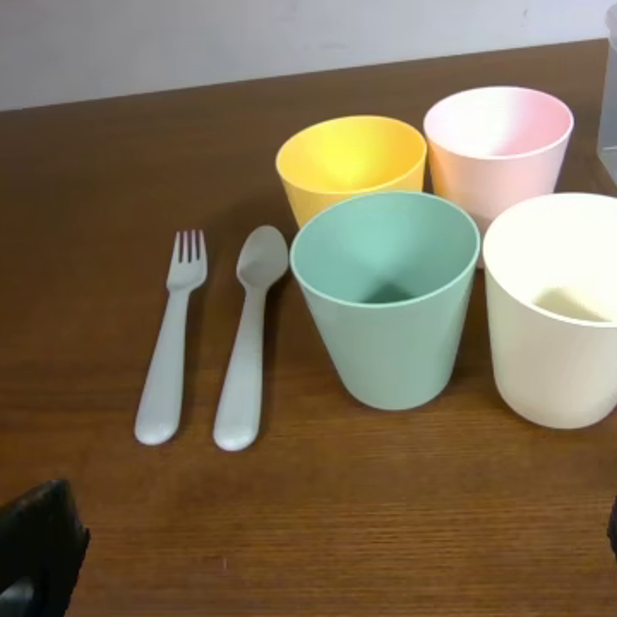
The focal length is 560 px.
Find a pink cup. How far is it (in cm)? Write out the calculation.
Pixel: (497, 129)
Edge pixels: (434, 183), (564, 105)
Size in pixels = √((564 − 434)² + (183 − 105)²) = 152 px
Real size ≈ 8.0 cm
Depth = focal length × real size ÷ size in pixels = 560 × 8.0 ÷ 152 = 29.5 cm
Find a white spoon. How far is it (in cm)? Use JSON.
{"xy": [261, 264], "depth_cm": 35.2}
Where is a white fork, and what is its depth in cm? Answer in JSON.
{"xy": [158, 408], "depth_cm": 28.5}
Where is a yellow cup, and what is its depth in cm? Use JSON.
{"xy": [348, 156], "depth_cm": 31.9}
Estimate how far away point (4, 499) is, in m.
0.264
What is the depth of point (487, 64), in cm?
54.0
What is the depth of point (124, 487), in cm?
26.2
